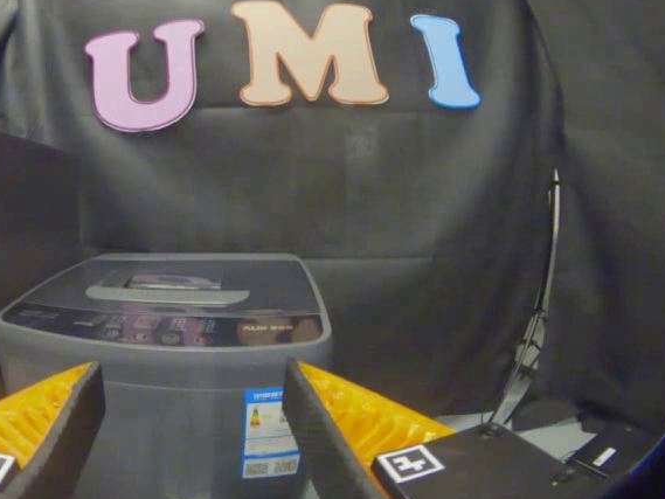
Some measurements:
What's the camera's distance to the grey top-loading washing machine at (x=171, y=414)? Round it. Use a full sentence. Seen from the camera, the grey top-loading washing machine at (x=171, y=414) lies at a depth of 0.32 metres.
Order the spot at (x=123, y=416) and the spot at (x=425, y=206) by distance to the camera: which is closest? Use a full sentence. Looking at the spot at (x=123, y=416) and the spot at (x=425, y=206), what sits nearer the lens is the spot at (x=123, y=416).
From where the camera sits, does the spot at (x=404, y=217) lie nearer than the spot at (x=158, y=388)? Yes or no? no
What is the Euclidean distance between the grey top-loading washing machine at (x=171, y=414) and the spot at (x=158, y=388)? Round it. Use a full sentence. The distance of the grey top-loading washing machine at (x=171, y=414) from the spot at (x=158, y=388) is about 0.04 metres.
